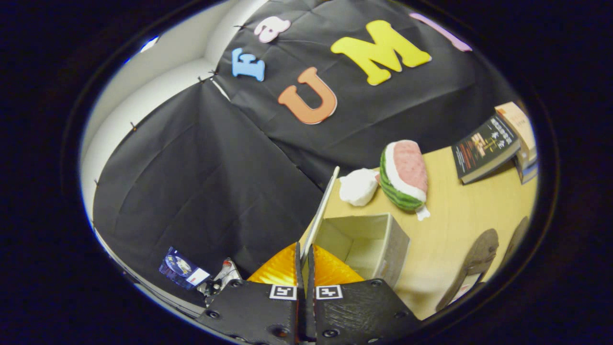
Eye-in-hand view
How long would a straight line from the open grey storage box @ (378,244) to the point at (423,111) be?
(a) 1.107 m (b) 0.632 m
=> (b)
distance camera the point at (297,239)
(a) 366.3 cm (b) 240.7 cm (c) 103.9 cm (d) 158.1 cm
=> (c)
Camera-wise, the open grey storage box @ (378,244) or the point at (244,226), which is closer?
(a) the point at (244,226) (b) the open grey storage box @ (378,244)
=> (b)
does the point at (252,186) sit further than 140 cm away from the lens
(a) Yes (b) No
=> (b)
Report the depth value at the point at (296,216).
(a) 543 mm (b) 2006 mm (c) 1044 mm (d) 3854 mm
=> (c)
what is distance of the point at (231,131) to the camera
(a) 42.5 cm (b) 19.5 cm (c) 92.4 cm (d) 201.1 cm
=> (c)
